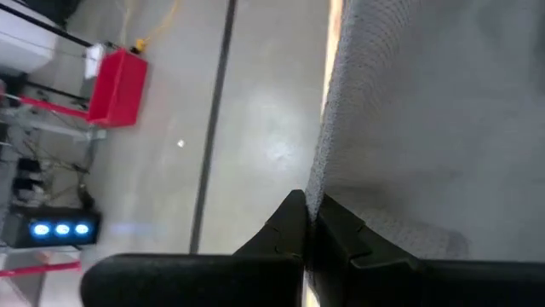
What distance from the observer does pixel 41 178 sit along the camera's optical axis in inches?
104.21

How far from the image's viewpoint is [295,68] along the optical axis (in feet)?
4.490

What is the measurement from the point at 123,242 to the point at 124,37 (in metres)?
1.984

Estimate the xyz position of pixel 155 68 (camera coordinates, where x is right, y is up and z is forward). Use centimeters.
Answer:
(-96.4, 70.5, 221.0)

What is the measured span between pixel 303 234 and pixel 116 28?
3.574m

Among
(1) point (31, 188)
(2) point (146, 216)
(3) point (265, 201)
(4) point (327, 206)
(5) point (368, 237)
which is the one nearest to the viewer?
(5) point (368, 237)

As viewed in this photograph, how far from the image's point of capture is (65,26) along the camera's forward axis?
12.574 ft

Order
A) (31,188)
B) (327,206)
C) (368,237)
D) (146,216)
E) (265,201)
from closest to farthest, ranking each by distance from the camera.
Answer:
1. (368,237)
2. (327,206)
3. (265,201)
4. (146,216)
5. (31,188)

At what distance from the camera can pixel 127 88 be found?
2.168 m

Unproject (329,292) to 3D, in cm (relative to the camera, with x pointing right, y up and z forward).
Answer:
(1.5, -3.8, 7.7)

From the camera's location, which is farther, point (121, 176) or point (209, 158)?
point (121, 176)

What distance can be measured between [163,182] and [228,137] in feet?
2.063

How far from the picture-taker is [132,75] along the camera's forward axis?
7.187 ft

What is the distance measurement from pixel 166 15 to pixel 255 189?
1815 millimetres

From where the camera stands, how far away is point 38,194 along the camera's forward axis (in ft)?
8.535

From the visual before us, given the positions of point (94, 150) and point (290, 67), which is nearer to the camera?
point (290, 67)

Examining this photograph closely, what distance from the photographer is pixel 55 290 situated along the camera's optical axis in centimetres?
245.6

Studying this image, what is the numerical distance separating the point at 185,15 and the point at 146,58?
52.6cm

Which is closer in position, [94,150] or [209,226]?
[209,226]

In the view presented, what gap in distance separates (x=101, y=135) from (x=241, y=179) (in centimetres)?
186.4

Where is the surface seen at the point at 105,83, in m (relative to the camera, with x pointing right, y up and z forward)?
(-1.411, 0.606, 2.270)

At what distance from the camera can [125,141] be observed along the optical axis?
225.8 centimetres

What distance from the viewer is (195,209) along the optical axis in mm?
1592
